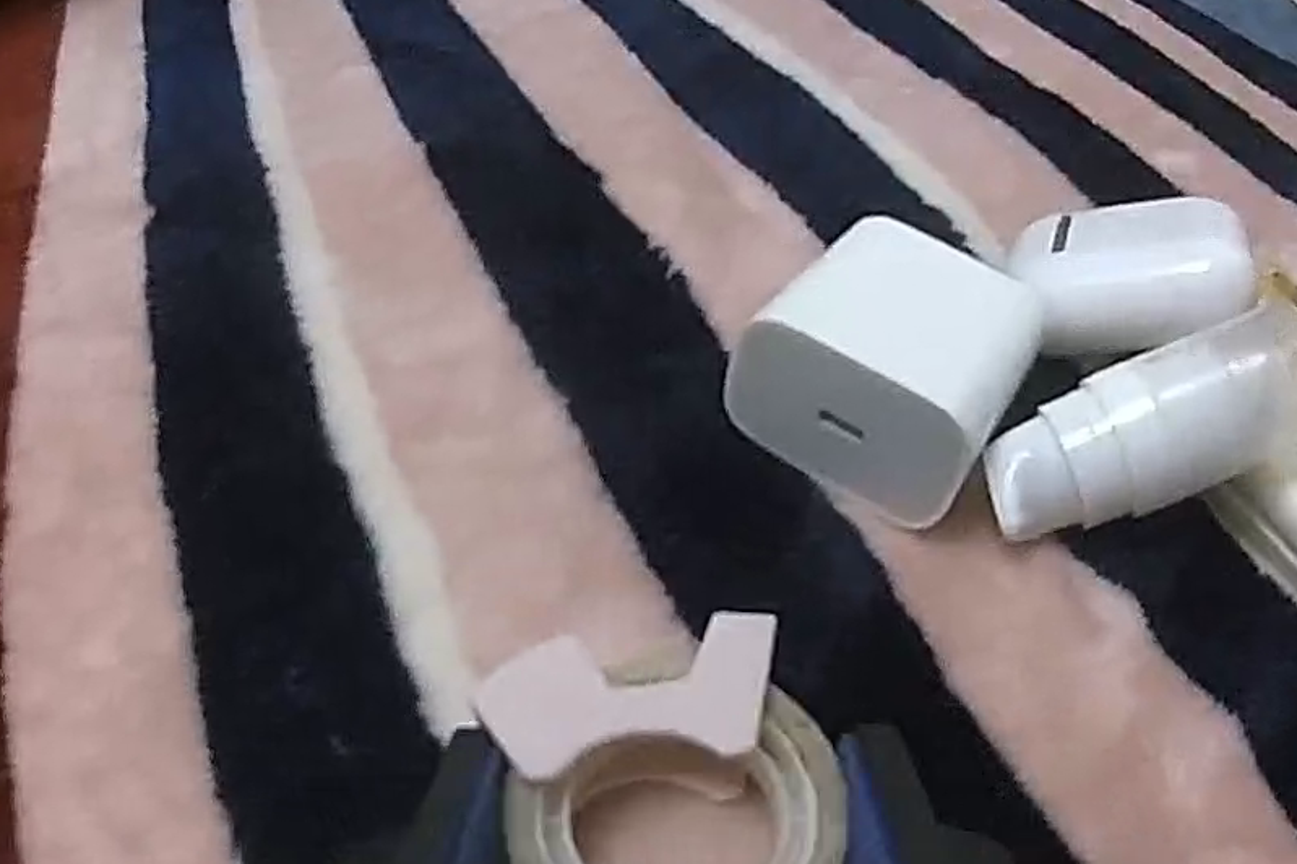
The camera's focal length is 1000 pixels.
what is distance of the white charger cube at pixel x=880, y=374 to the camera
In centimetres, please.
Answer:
14.6 cm
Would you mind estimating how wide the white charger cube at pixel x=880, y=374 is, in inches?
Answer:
1.6 in
